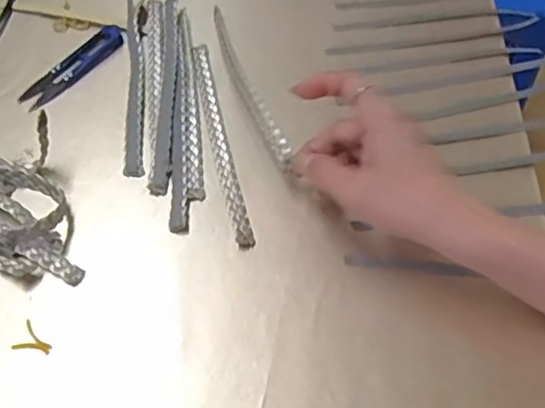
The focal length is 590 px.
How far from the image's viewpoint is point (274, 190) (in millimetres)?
421

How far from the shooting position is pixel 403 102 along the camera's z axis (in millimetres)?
471

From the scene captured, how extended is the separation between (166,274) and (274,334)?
0.080 metres

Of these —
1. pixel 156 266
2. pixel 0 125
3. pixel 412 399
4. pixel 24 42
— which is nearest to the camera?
pixel 412 399

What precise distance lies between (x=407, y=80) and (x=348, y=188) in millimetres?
171

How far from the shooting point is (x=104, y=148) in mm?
436

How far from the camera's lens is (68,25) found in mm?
505

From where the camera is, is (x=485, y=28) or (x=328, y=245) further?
(x=485, y=28)

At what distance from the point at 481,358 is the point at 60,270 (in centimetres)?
27.0

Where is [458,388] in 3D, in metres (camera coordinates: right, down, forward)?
(0.111, 0.110, 0.351)

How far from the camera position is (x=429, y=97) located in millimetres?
477

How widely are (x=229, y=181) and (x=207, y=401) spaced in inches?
5.99

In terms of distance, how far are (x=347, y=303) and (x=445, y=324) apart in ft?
0.208

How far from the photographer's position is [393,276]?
1.270 feet

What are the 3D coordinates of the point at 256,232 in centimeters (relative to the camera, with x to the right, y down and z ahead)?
(-1.1, 1.9, 39.9)

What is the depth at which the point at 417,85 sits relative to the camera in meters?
0.485

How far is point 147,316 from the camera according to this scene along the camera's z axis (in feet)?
1.205

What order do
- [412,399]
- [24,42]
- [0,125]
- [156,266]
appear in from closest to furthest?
[412,399] → [156,266] → [0,125] → [24,42]

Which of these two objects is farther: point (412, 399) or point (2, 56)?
point (2, 56)

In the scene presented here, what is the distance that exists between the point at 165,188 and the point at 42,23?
0.208 m

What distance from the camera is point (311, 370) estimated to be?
0.352m

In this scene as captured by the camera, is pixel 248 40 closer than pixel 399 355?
No

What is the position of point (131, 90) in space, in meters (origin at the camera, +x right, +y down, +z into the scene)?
(-0.111, -0.089, 0.462)
